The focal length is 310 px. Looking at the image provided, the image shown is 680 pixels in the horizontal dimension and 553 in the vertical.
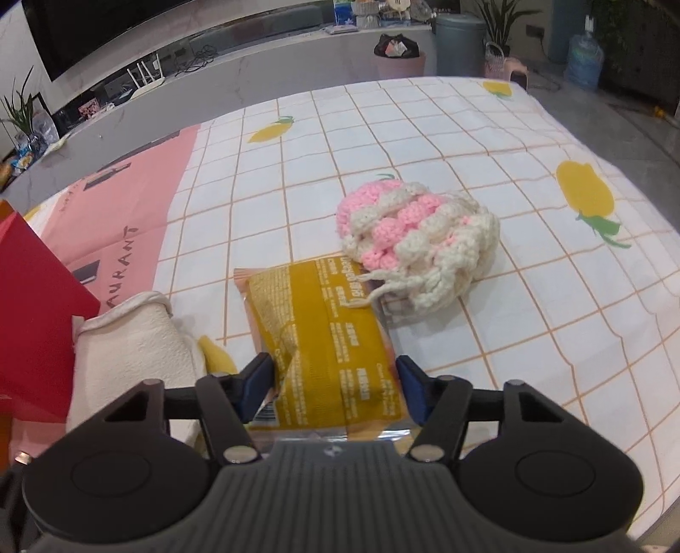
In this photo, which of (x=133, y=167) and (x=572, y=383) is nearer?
(x=572, y=383)

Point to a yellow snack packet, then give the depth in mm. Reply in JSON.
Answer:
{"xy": [323, 336], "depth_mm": 133}

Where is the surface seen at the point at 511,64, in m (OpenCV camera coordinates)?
(0.742, -0.931, 0.948)

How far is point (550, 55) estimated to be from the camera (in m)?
1.396

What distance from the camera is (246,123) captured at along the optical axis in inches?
14.09

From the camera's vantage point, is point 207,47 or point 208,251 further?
point 207,47

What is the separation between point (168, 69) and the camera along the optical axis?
1.241 metres

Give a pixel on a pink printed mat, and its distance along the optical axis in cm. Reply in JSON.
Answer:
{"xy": [119, 213], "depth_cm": 29.5}

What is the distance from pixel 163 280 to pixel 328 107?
0.278m

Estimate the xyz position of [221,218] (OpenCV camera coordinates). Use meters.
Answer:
(-0.096, -0.056, 0.253)

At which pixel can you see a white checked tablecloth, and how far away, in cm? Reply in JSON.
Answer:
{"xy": [425, 128], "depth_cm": 29.4}

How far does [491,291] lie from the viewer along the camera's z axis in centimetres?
17.7

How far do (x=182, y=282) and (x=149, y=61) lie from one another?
5.747 ft

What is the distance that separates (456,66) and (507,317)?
1490 mm

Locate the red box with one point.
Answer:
(34, 319)

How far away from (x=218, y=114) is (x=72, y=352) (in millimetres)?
1540

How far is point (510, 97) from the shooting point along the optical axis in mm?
332

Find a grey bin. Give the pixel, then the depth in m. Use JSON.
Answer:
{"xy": [459, 43], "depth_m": 1.035}

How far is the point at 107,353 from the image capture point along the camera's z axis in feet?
0.572

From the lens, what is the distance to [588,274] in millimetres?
171

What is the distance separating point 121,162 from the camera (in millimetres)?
379
